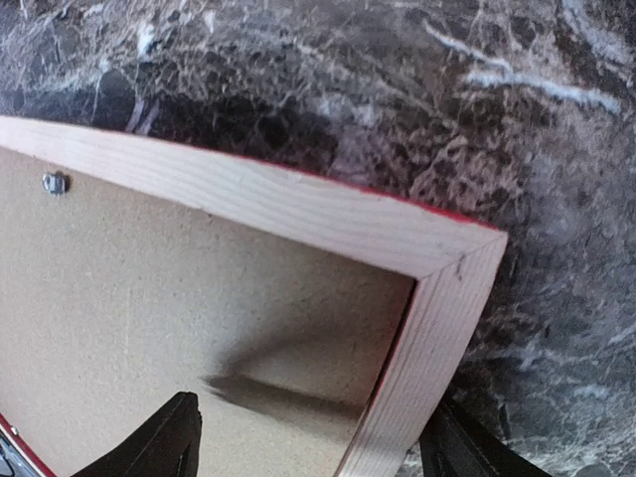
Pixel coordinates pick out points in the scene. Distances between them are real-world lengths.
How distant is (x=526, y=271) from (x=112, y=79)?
0.161 m

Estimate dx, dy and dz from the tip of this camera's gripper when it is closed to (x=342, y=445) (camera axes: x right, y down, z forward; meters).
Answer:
(0.011, 0.018, 0.006)

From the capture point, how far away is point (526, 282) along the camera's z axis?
0.264 ft

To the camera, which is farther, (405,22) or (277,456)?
(277,456)

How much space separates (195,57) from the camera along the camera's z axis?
9.9 cm

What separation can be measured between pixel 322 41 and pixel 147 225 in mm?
81

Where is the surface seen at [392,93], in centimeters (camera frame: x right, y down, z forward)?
(2.2, -3.9, 8.3)

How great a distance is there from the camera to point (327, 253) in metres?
0.090

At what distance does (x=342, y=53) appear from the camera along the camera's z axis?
8.5cm

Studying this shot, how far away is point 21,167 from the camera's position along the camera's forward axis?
0.127 metres

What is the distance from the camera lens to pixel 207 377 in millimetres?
109

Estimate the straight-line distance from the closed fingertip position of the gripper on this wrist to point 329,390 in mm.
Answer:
9

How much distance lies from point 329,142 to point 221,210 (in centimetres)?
3.5

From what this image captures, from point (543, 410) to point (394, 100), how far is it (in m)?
0.107

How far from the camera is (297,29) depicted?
8.8cm

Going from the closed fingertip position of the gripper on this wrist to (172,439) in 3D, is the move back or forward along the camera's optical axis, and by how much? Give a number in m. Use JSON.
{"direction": "back", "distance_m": 0.018}

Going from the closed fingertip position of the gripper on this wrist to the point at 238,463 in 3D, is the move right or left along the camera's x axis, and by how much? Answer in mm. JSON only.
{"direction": "left", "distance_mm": 29}

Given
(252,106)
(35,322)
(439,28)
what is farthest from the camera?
(35,322)

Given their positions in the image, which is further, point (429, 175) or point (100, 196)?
point (100, 196)

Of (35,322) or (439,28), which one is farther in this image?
(35,322)

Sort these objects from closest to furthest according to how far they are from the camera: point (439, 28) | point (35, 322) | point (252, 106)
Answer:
1. point (439, 28)
2. point (252, 106)
3. point (35, 322)

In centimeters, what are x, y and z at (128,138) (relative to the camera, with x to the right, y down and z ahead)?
(-5.5, -3.0, 9.0)

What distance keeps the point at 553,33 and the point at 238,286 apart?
11.9cm

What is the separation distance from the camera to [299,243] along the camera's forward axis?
3.63 inches

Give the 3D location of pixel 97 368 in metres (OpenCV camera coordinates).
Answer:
(-0.097, 0.059, 0.128)

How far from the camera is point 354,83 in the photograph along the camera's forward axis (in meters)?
0.086

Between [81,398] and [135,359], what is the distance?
6.5cm
